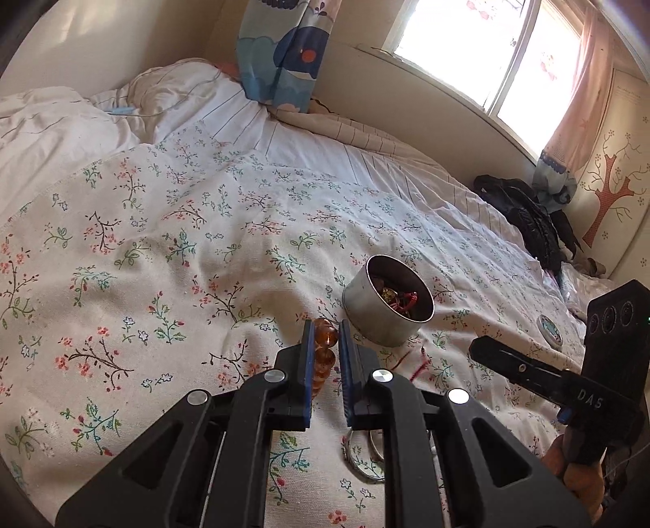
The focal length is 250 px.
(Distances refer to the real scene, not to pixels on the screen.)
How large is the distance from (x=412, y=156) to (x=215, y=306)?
3.006 ft

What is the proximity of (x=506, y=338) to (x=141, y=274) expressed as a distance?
1.554 ft

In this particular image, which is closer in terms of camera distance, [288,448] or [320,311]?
[288,448]

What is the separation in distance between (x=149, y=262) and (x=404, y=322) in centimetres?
25.3

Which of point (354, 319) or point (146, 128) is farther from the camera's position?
point (146, 128)

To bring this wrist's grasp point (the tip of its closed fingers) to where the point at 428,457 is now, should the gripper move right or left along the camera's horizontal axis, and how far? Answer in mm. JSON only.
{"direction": "right", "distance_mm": 26}

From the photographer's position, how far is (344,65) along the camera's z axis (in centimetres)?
80.8

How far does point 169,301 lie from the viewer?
20.1 centimetres

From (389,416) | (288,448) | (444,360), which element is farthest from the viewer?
(444,360)

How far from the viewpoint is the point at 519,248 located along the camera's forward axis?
28.33 inches

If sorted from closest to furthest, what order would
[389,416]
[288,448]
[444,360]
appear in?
[389,416] → [288,448] → [444,360]

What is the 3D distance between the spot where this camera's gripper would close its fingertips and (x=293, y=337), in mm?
94

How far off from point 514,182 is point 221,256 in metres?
1.303

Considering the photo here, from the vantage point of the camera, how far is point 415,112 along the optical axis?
0.916m

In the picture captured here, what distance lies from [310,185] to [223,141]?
0.815ft

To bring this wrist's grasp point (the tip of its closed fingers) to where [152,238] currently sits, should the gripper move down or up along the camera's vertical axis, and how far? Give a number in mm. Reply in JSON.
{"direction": "up", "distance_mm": 61}

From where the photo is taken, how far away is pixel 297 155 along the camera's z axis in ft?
1.966

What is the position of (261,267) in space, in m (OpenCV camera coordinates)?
(-0.063, 0.003, 0.253)

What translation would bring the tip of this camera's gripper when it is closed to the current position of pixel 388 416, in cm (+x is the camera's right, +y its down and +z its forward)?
(2.0, 1.0, -6.8)

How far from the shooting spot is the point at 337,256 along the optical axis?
32.7cm

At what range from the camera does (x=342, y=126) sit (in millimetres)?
802

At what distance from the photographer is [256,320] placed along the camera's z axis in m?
0.217

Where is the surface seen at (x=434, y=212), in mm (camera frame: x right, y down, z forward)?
(308, -144, 636)

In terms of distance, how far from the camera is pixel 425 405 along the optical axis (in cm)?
6.9

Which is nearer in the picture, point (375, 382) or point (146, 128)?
point (375, 382)

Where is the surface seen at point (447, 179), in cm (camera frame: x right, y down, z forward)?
(47.3, -32.4, 83.1)

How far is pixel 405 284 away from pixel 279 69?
0.843 m
